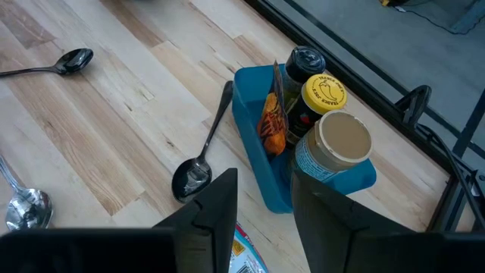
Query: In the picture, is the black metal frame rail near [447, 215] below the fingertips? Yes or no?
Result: Yes.
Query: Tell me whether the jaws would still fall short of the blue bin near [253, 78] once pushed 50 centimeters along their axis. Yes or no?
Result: no
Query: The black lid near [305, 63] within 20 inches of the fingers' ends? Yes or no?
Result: yes
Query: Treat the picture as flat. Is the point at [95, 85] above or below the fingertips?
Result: In the picture, the point at [95, 85] is above the fingertips.
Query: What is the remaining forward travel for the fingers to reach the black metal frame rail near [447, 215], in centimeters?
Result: 19 centimeters in the pointing direction.
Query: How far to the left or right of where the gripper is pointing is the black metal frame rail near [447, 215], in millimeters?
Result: Roughly 277 millimeters to the right for the black metal frame rail near [447, 215].
